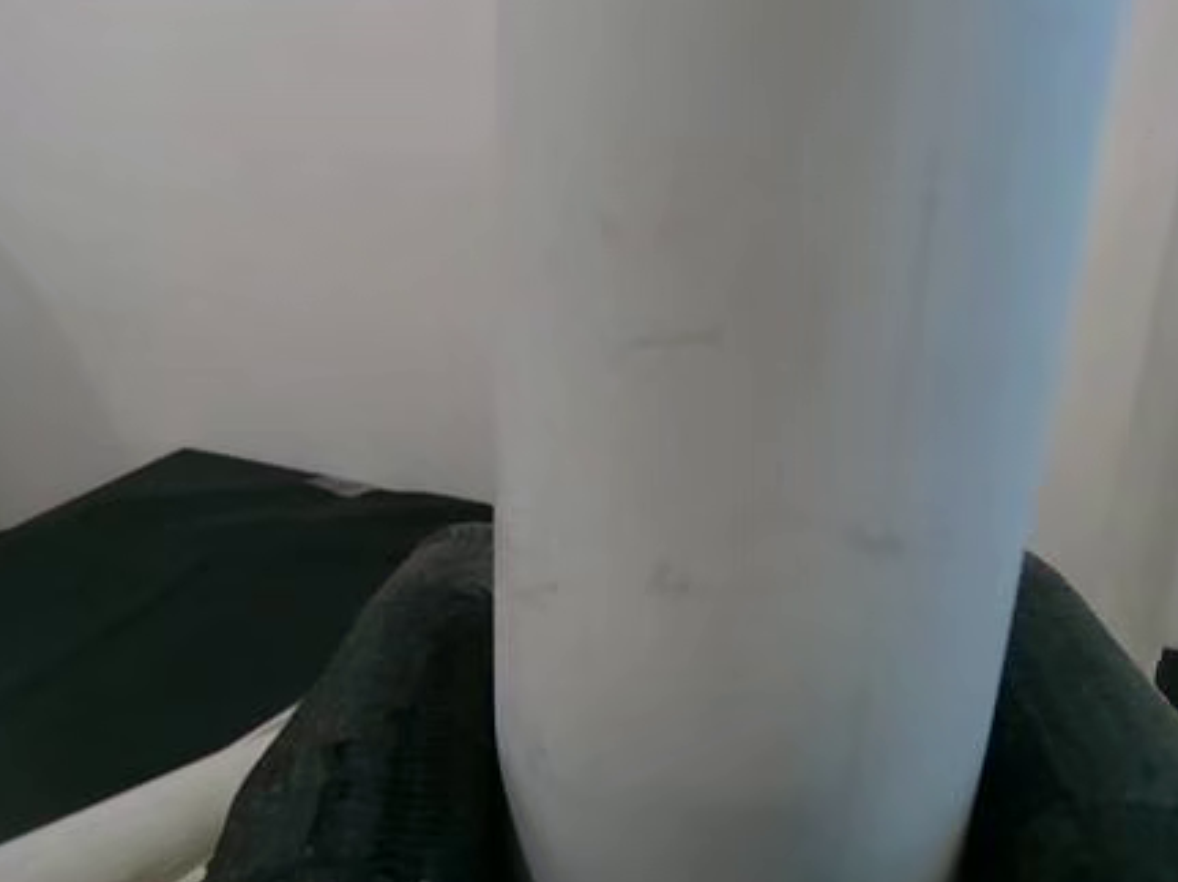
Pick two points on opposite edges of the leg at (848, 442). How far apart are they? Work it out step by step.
True size ≈ 2.9 cm
Edges: (498, 442), (1039, 442)
Size in the image = 1039 - 498 = 541 px
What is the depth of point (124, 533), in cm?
80.7
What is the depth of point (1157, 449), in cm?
58.8
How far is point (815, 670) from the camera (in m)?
0.06
